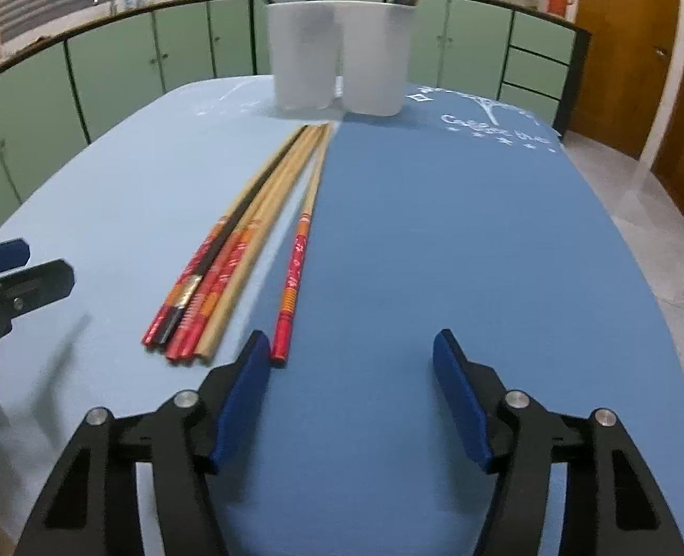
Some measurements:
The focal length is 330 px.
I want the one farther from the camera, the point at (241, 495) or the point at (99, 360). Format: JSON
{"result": "point at (99, 360)"}
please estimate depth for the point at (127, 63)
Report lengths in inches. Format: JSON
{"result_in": 39.8}
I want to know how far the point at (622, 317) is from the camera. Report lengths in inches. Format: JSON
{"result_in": 5.4}
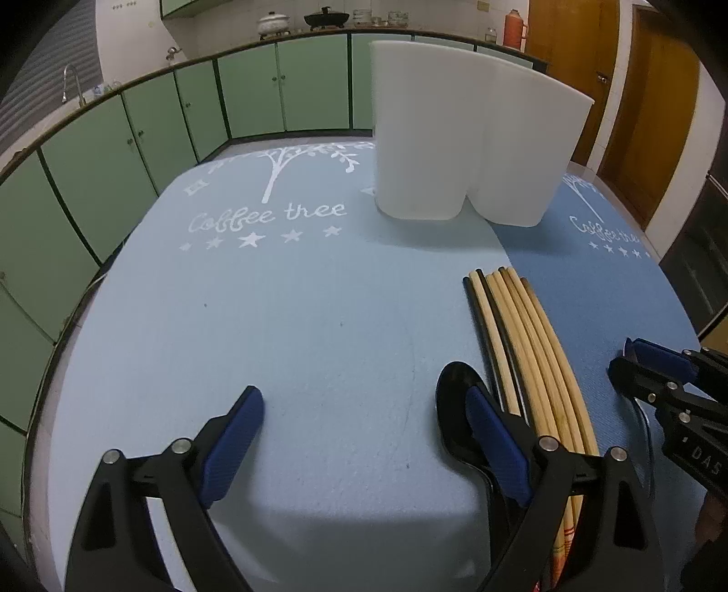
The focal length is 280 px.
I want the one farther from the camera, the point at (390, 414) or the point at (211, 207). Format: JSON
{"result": "point at (211, 207)"}
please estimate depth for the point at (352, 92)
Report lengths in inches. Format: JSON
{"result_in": 53.5}
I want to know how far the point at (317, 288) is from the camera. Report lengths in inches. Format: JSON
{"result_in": 6.0}
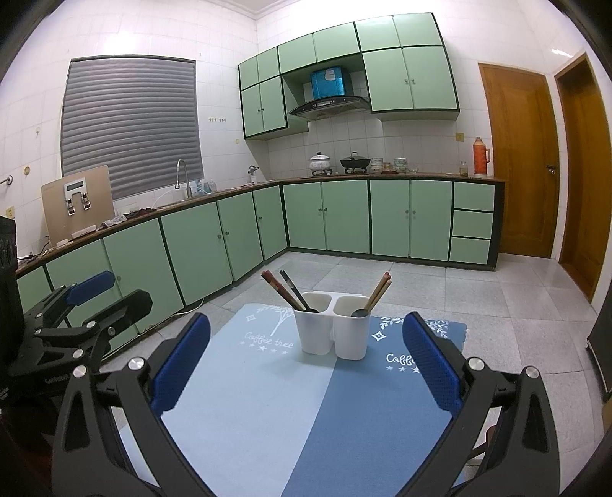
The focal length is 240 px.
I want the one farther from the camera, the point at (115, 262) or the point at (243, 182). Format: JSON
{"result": "point at (243, 182)"}
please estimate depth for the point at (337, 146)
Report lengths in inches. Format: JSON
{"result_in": 97.3}
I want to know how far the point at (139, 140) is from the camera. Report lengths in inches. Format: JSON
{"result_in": 58.7}
